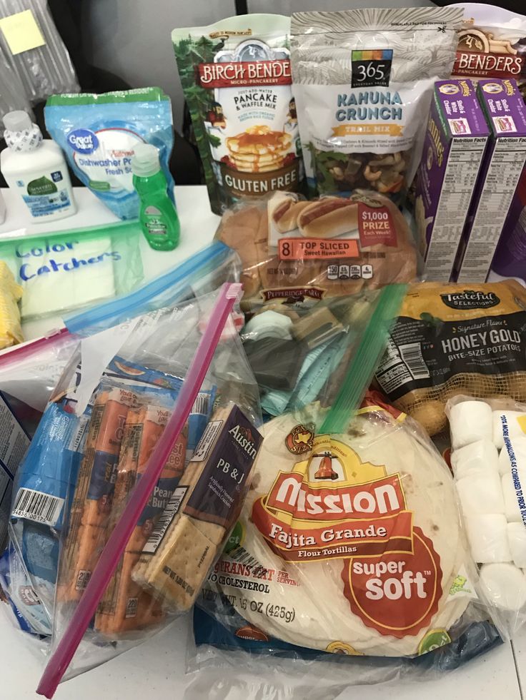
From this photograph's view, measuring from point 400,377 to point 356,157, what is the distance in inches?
15.1

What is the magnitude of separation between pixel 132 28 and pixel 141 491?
1.28m

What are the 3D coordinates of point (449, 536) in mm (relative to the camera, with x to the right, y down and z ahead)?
(184, 183, 521)

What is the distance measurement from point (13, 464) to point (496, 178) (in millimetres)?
654

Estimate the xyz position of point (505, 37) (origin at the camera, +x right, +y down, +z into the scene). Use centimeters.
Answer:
(34, -44, 75)

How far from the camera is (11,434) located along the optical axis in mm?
555

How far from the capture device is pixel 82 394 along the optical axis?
1.70 ft

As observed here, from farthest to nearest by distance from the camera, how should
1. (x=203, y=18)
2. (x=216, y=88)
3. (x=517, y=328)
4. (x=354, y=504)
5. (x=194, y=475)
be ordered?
1. (x=203, y=18)
2. (x=216, y=88)
3. (x=517, y=328)
4. (x=354, y=504)
5. (x=194, y=475)

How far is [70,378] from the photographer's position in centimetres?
56

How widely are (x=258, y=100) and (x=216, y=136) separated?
0.28 ft

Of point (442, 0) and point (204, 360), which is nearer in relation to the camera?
point (204, 360)

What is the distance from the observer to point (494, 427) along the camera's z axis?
0.57 meters

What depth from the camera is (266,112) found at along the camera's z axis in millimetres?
810

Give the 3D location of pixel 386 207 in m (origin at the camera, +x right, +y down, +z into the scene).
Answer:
(0.19, -0.22, 0.80)

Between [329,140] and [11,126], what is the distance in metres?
0.49

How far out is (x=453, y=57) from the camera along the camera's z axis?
74cm

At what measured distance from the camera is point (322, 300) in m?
0.75

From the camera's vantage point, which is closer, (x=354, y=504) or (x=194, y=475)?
(x=194, y=475)

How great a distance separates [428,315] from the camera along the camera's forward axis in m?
0.67

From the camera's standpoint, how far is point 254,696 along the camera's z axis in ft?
1.70

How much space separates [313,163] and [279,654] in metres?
0.70

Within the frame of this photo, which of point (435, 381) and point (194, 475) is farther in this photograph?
point (435, 381)

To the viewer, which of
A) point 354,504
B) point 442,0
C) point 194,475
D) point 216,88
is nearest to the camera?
point 194,475
